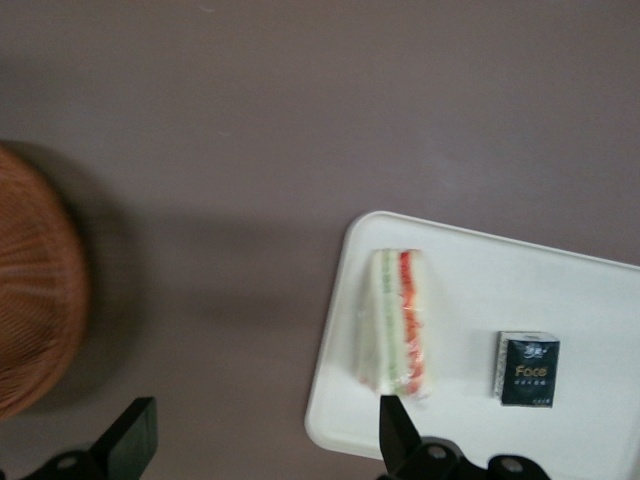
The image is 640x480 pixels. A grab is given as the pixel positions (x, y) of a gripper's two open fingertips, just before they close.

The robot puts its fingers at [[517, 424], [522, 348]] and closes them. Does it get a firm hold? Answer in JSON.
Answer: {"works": false, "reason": "finger_hits_object"}

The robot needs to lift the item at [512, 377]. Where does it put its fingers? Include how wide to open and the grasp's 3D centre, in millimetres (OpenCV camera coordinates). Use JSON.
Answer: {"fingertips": [[484, 364], [557, 381]], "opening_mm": 81, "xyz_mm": [211, 136, 410]}

